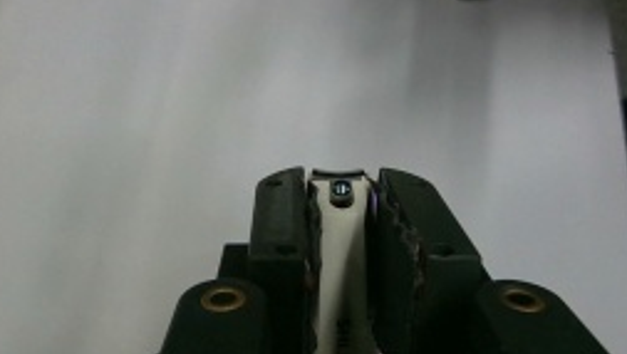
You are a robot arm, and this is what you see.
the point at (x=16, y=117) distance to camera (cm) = 25
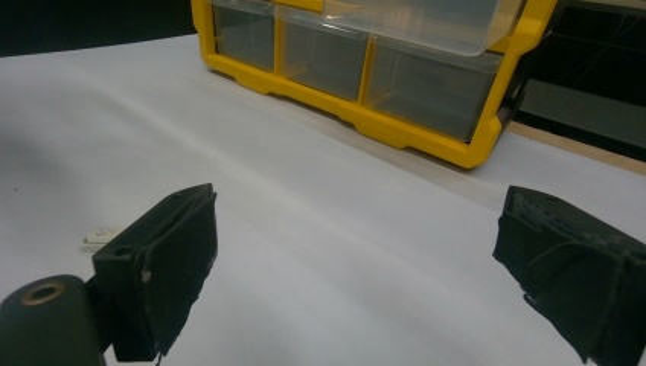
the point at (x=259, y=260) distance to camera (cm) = 20
